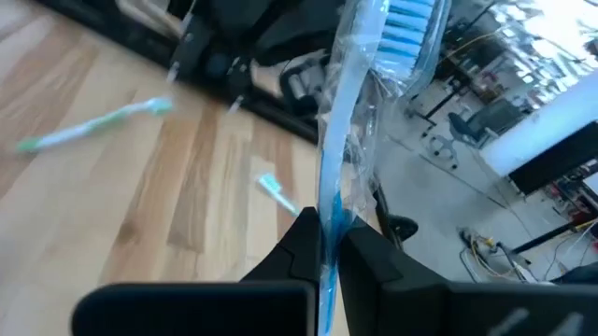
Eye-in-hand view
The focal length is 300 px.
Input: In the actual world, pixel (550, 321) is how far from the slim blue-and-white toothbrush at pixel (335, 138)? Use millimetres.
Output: 62 millimetres.
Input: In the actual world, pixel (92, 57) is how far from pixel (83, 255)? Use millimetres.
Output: 278 millimetres.
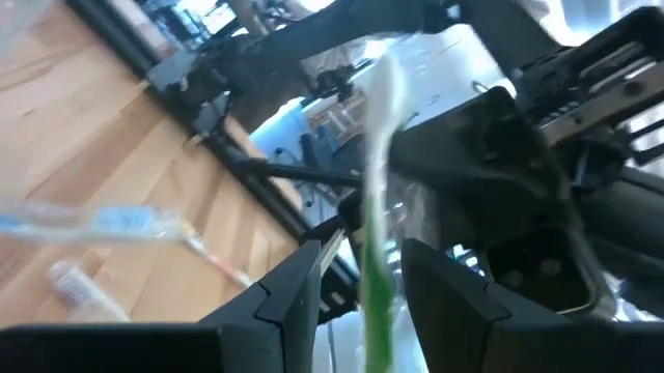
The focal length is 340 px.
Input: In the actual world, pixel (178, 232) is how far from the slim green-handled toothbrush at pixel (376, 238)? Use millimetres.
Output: 361 millimetres.
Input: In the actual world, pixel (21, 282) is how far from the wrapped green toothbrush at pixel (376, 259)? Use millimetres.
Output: 277 millimetres.
